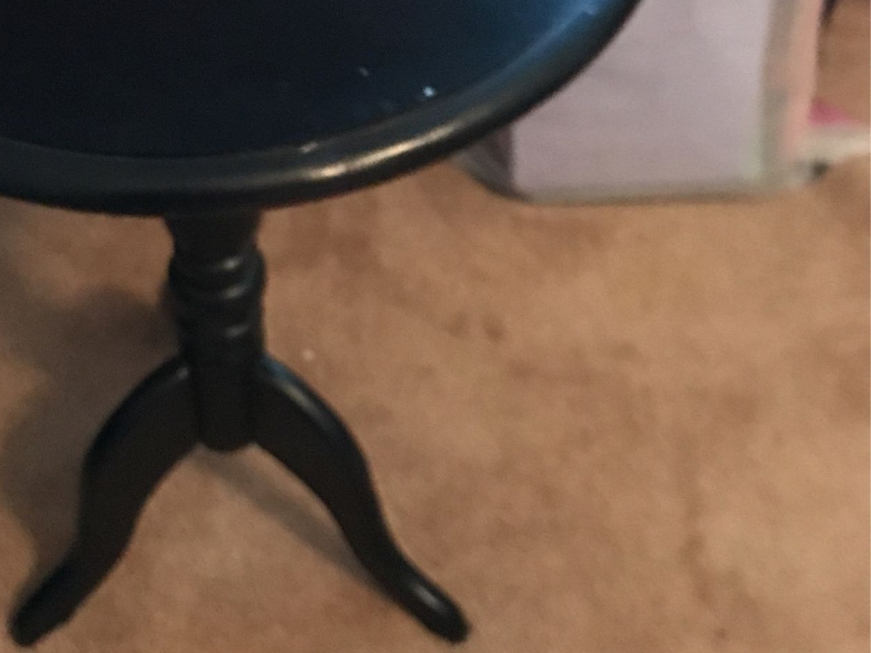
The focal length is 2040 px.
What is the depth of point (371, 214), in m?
1.46
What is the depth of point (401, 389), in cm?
135.9
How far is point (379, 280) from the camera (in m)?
1.42
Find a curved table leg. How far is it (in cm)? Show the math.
Pixel: (343, 491)
Edges: (260, 362), (451, 642)
Span in the image = √((451 − 260)² + (642 − 362)²) = 339 px
Real span ≈ 19.5 cm
Distance = focal length × real span / span in the image = 2040 × 19.5 / 339 = 117.3 cm
